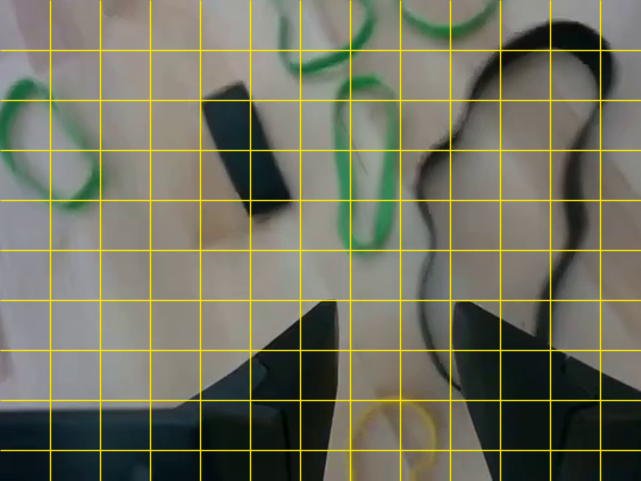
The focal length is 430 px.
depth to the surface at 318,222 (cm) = 17.6
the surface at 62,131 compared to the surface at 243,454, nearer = surface at 243,454
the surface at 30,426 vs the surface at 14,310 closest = surface at 30,426
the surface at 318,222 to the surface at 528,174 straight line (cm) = 8.5
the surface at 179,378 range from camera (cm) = 17.2
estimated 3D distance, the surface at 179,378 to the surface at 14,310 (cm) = 8.1
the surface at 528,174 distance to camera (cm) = 16.4
